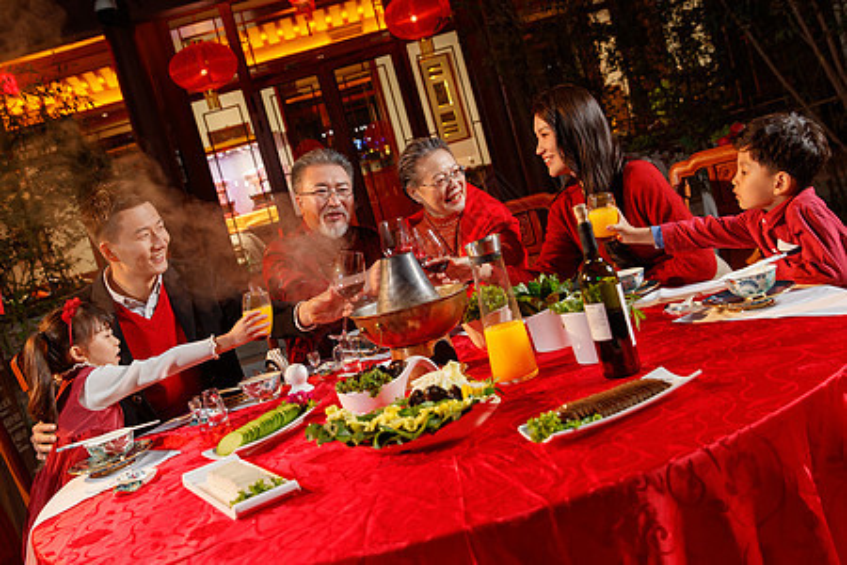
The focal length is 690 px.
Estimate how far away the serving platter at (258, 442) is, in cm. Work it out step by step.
Edges: (201, 455), (316, 407)
Physical span ≈ 27.7 cm
Apparent span = √((316 - 201)² + (455 - 407)²) = 125 px
Distance from the camera = focal length × physical span / apparent span = 690 × 27.7 / 125 = 152.9 cm
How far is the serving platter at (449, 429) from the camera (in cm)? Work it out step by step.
Edges: (380, 453), (500, 398)
Physical span ≈ 23.6 cm
Apparent span = √((500 - 380)² + (453 - 398)²) = 132 px
Distance from the camera = focal length × physical span / apparent span = 690 × 23.6 / 132 = 123.4 cm
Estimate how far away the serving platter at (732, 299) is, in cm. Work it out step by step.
Edges: (701, 302), (793, 285)
Physical span ≈ 23.0 cm
Apparent span = √((793 - 701)² + (302 - 285)²) = 94 px
Distance from the camera = focal length × physical span / apparent span = 690 × 23.0 / 94 = 168.8 cm
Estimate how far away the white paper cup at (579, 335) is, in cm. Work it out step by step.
Edges: (571, 312), (588, 365)
Physical span ≈ 11.9 cm
Apparent span = √((588 - 571)² + (365 - 312)²) = 56 px
Distance from the camera = focal length × physical span / apparent span = 690 × 11.9 / 56 = 146.6 cm
